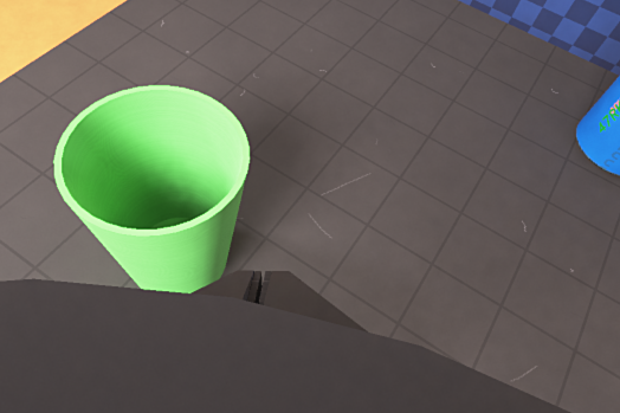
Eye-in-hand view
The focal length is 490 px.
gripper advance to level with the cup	17.6 centimeters
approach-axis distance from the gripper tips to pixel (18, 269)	16.5 centimeters
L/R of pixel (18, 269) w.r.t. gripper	left
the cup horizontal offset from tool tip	7.9 centimeters to the left
